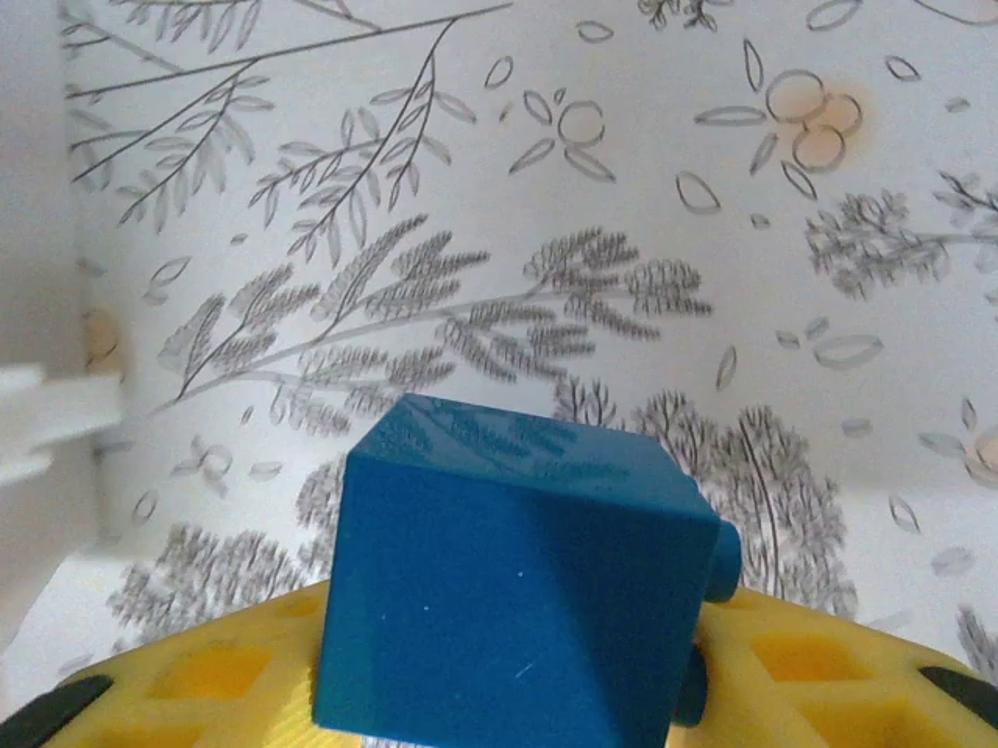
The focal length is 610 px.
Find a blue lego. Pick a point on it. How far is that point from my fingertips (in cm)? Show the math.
Where the fingertips would meet: at (511, 605), depth ≈ 9.3 cm
Blue lego: at (527, 564), depth ≈ 6.3 cm
Forward = object depth − fingertip depth = 6.3 − 9.3 = -3.0 cm
Right of the fingertips ≈ 0.1 cm
Down from the fingertips ≈ -1.6 cm
Distance = √(forward² + right² + down²) = √((-3.0)² + 0.1² + (-1.6)²) = 3.4 cm
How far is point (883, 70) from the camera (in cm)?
10.2
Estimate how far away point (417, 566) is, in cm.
6.4
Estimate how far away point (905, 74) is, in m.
0.102
